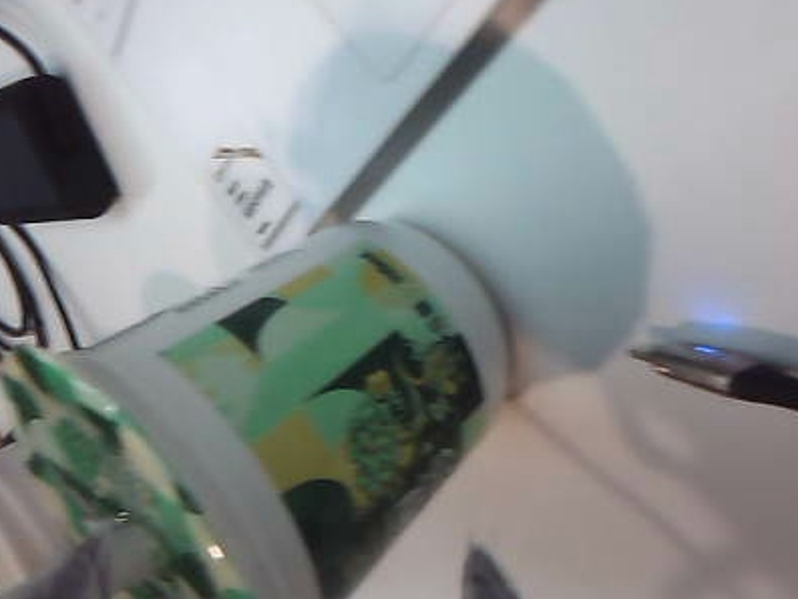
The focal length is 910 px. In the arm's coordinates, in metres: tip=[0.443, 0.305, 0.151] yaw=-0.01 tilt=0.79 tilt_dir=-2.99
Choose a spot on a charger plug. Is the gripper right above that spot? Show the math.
Charger plug: at (694, 366)
Spot straight below the gripper: (770, 148)
Offset right in the image: about 0.002 m
Offset up in the image: about -0.048 m
Image right, in the arm's axes = (cos(yaw), sin(yaw)) = (cos(-0.01), sin(-0.01)) = (1.000, -0.010)
Image up, in the arm's axes = (-sin(yaw), cos(yaw)) = (0.010, 1.000)
Move = offset right * image right + offset up * image up = 0.002 * (1.000, -0.010) + (-0.048) * (0.010, 1.000) = (0.002, -0.048) m
Goal = tip + move = (0.443, 0.305) + (0.002, -0.048) = (0.445, 0.257) m
Length of the move = sqrt(0.002^2 + (-0.048)^2) = 0.048 m
Lined up (within 0.02 m)? 0.048 >= 0.02, so no
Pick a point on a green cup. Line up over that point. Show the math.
Green cup: at (294, 423)
Spot straight below the gripper: (770, 148)
Offset right in the image: about -0.044 m
Offset up in the image: about -0.053 m
Image right, in the arm's axes = (cos(yaw), sin(yaw)) = (cos(-0.01), sin(-0.01)) = (1.000, -0.010)
Image up, in the arm's axes = (-sin(yaw), cos(yaw)) = (0.010, 1.000)
Move = offset right * image right + offset up * image up = -0.044 * (1.000, -0.010) + (-0.053) * (0.010, 1.000) = (-0.045, -0.053) m
Goal = tip + move = (0.443, 0.305) + (-0.045, -0.053) = (0.398, 0.252) m
Length of the move = sqrt((-0.045)^2 + (-0.053)^2) = 0.070 m
Lined up before moving (within 0.02 m)? 0.070 >= 0.02, so no
